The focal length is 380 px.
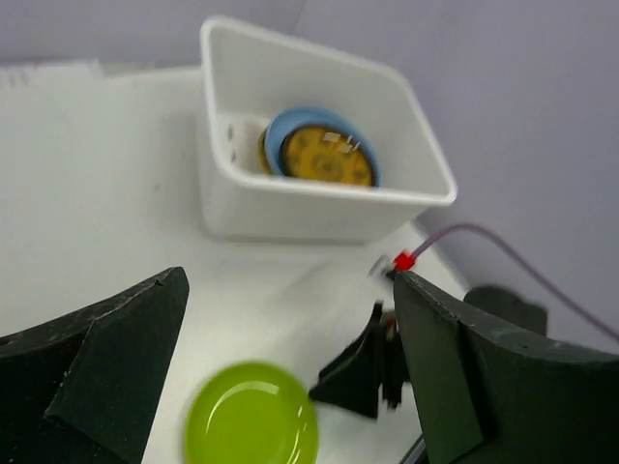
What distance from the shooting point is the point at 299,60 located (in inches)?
22.52

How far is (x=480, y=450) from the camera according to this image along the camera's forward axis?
0.263 feet

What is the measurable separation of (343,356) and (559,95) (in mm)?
476

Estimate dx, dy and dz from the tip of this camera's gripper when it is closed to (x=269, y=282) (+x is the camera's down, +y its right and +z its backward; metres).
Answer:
(0.048, -0.040, -0.378)

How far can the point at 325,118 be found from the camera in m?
0.62

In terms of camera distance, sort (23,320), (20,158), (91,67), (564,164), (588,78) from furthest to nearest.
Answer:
(91,67)
(564,164)
(588,78)
(20,158)
(23,320)

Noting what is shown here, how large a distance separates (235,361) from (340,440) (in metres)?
0.16

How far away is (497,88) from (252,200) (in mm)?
439

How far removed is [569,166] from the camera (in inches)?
22.01

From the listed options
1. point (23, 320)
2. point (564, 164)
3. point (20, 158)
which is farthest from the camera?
point (564, 164)

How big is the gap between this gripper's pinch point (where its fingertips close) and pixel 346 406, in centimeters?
30.6

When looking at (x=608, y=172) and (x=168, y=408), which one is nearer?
(x=168, y=408)

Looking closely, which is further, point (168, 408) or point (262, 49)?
point (262, 49)

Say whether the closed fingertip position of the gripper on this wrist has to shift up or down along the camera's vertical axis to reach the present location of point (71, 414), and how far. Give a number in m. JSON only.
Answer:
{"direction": "down", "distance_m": 0.020}

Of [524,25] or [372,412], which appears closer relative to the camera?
[372,412]

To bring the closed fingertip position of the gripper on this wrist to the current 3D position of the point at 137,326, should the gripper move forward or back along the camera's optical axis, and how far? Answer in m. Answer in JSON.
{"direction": "back", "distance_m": 0.041}

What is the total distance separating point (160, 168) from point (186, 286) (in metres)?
0.44

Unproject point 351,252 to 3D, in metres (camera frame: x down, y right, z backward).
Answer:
(0.028, 0.080, -0.619)

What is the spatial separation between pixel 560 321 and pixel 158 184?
699 mm

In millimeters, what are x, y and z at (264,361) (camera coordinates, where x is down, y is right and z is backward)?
(155, -47, -469)

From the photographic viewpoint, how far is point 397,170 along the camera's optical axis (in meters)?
0.63

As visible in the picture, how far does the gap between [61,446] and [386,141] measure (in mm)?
650

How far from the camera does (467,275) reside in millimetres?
747

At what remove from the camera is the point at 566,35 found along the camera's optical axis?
0.51 m

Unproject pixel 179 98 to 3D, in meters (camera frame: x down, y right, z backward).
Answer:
(-0.230, -0.205, -0.630)

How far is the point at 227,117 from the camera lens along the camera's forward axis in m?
0.62

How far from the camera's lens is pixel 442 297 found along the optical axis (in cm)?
10.9
